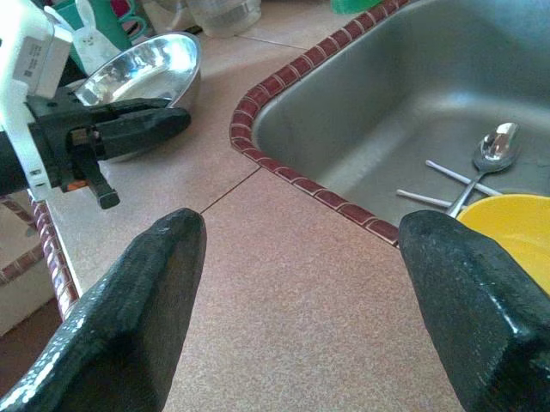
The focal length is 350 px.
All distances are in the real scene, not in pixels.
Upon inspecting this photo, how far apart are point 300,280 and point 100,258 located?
140 mm

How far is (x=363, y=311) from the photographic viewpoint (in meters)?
0.150

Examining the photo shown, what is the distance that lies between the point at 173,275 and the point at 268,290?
10.4 cm

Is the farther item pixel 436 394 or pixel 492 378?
pixel 436 394

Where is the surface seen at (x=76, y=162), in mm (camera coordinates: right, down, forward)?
(-128, -25, 224)

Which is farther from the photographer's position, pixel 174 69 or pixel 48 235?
pixel 174 69

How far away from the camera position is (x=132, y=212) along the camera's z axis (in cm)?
25.0

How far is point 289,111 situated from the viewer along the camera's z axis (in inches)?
13.18

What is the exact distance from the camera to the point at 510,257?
0.224 feet

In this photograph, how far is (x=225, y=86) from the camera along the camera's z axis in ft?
1.136

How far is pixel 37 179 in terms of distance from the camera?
21.1 cm

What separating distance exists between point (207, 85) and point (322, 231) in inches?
9.57

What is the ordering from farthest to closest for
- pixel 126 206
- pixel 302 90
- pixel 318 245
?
pixel 302 90, pixel 126 206, pixel 318 245

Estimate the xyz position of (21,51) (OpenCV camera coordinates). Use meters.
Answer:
(-0.139, -0.082, 0.190)

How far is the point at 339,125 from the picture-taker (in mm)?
385

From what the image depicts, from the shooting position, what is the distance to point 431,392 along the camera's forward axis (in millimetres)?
122

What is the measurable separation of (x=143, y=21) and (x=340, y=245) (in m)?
0.430

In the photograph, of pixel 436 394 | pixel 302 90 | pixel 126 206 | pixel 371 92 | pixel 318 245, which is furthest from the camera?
pixel 371 92

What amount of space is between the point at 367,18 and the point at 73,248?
0.350m

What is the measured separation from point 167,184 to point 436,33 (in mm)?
337

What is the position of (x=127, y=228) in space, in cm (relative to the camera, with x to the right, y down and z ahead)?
(-10.2, 1.9, 24.0)

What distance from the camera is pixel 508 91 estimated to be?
1.263ft
